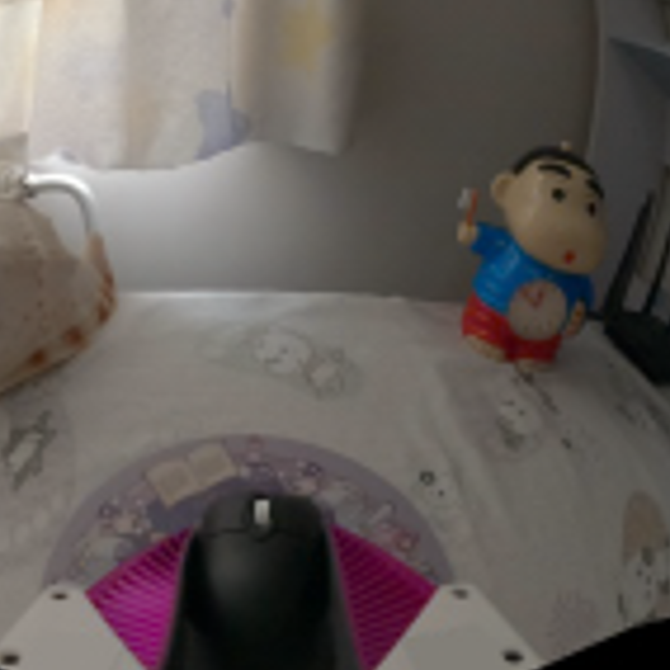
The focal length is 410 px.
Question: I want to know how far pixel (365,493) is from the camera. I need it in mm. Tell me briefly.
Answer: Seen from the camera, pixel (365,493) lies at a depth of 243 mm.

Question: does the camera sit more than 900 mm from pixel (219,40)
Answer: no

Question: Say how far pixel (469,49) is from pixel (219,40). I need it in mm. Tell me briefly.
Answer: A string stretched from pixel (469,49) to pixel (219,40) would measure 392 mm.

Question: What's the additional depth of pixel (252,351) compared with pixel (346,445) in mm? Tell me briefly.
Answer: The depth of pixel (252,351) exceeds that of pixel (346,445) by 66 mm.

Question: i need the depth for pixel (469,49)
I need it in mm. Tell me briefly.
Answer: In camera coordinates, pixel (469,49) has a depth of 509 mm.

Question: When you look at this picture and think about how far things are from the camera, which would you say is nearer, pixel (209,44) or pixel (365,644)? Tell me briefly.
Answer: Checking pixel (209,44) against pixel (365,644), the one with less depth is pixel (365,644).

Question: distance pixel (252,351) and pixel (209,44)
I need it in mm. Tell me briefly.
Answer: A string stretched from pixel (252,351) to pixel (209,44) would measure 352 mm.

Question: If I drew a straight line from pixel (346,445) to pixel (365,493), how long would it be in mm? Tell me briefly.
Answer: The segment joining pixel (346,445) and pixel (365,493) has a length of 40 mm.

